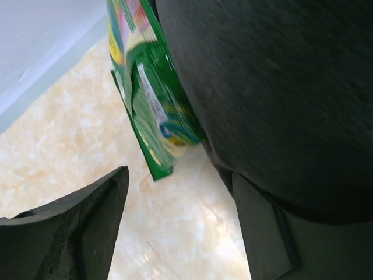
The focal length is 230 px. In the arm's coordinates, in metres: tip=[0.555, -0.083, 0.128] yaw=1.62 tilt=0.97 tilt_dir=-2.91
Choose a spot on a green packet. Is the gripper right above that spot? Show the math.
Green packet: pixel (148, 99)
Where the gripper would land: (206, 167)
Error right in the image ≈ -0.014 m
Error up in the image ≈ 0.044 m
Image right, in the arm's axes = (cos(yaw), sin(yaw)) = (cos(1.62), sin(1.62)) = (-0.049, 0.999)
Image up, in the arm's axes = (-sin(yaw), cos(yaw)) = (-0.999, -0.049)
Move = error right × image right + error up × image up = -0.014 × (-0.049, 0.999) + 0.044 × (-0.999, -0.049) = (-0.043, -0.016) m
Goal = tip + move = (0.555, -0.083) + (-0.043, -0.016) = (0.512, -0.099) m
Distance to move = √((-0.043)² + (-0.016)²) = 0.046 m
Lined up (within 0.02 m)? 0.046 ≥ 0.02, so no
